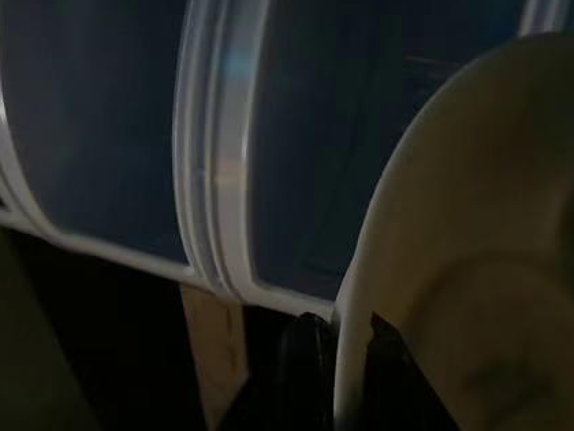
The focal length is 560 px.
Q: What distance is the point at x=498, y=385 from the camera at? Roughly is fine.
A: 13 centimetres.
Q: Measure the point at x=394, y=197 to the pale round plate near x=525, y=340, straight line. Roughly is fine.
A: 8 centimetres.
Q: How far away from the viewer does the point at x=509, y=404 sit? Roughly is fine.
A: 13 centimetres.
